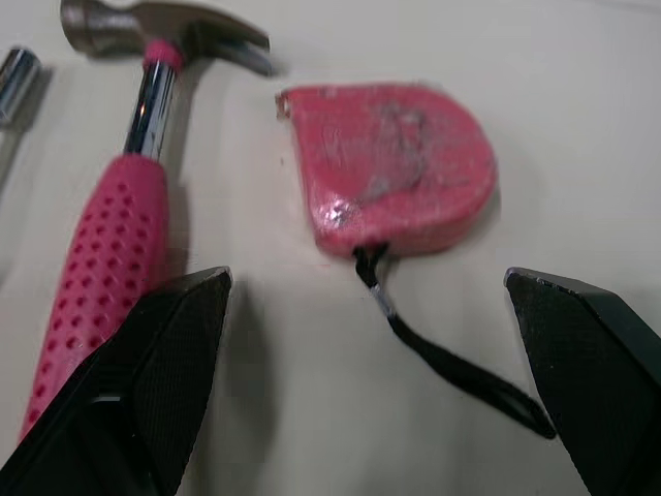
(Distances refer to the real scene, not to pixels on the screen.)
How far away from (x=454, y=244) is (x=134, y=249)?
0.08 meters

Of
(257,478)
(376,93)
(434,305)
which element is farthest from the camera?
(376,93)

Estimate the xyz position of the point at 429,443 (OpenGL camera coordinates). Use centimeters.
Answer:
(2.1, -4.4, -9.0)

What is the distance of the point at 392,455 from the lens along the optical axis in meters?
0.09

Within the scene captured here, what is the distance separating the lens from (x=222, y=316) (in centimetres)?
9.6

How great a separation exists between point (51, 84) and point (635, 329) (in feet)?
0.59

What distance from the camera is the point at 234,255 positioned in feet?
0.36

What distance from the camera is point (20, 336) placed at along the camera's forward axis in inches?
3.68

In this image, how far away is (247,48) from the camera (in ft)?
0.49

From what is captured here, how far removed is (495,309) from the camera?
0.11m

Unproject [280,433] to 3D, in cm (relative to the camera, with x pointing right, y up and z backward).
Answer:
(-1.2, -4.1, -8.9)

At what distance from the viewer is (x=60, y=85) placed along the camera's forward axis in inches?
5.52

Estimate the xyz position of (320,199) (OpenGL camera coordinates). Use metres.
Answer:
(-0.003, 0.013, -0.111)

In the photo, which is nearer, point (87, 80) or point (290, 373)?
point (290, 373)

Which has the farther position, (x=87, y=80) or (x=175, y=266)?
(x=87, y=80)

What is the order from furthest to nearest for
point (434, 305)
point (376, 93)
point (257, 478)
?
point (376, 93)
point (434, 305)
point (257, 478)

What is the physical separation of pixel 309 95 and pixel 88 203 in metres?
0.07

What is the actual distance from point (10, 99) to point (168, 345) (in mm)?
120

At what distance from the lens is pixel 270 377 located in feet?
0.31

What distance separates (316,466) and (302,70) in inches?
5.26

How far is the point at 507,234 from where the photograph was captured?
0.12m

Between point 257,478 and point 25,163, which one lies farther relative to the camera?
point 25,163

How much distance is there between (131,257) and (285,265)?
1.49 inches
